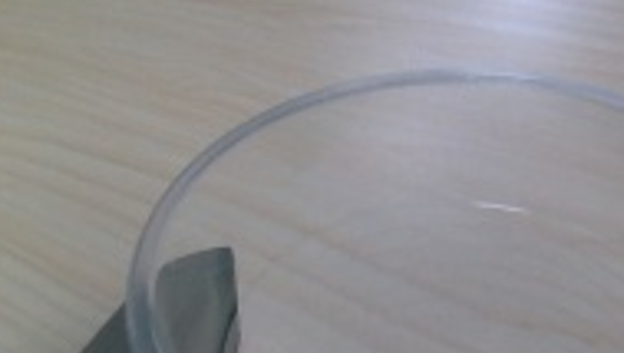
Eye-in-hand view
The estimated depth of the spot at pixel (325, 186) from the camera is 4.1 inches.
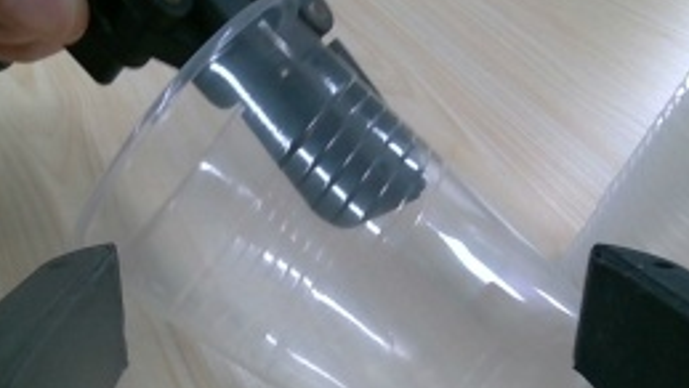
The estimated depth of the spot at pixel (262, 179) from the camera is 4.5 inches.
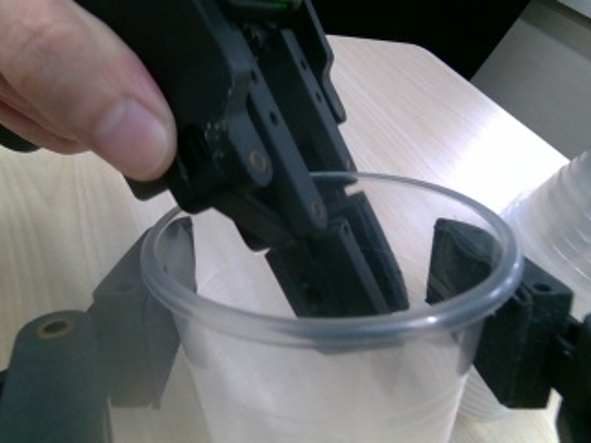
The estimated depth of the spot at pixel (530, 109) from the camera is 59.0 inches.
